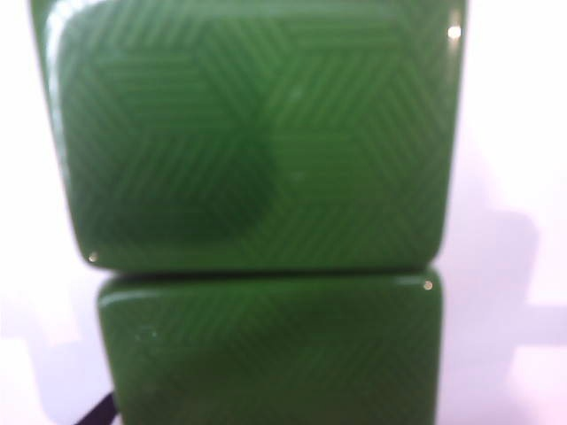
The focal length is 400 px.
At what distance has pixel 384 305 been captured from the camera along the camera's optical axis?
5.0 centimetres

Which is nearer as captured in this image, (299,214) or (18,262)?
(299,214)

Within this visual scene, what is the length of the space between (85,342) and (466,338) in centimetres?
9.7

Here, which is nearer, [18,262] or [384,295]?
[384,295]

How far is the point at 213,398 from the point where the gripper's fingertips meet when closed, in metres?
0.042

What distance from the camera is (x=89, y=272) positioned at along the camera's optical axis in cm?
9.8

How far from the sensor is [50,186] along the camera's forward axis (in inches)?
3.59

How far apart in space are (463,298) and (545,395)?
0.039 meters

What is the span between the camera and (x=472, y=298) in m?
0.099

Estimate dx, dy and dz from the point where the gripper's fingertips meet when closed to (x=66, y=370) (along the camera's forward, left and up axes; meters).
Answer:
(0.012, 0.050, -0.004)

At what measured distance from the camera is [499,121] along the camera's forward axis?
0.086m

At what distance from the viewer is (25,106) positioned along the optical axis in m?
0.086

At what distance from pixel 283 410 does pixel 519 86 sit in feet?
0.255

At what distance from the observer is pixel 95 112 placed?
0.042 meters

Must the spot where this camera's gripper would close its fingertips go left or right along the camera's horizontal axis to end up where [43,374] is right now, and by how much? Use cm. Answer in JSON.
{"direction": "left", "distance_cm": 5.6}

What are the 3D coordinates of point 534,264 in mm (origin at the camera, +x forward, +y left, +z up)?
(96, -58, -12)

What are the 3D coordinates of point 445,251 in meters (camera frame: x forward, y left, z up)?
(0.095, -0.036, -0.009)

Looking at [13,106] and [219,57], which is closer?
[219,57]

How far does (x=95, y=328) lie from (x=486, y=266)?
0.098 meters

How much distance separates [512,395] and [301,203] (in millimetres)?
99

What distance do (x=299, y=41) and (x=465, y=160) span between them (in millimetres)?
62

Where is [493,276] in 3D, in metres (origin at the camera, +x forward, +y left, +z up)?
(0.097, -0.049, -0.015)

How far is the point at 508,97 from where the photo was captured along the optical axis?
0.085 metres

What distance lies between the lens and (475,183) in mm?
90
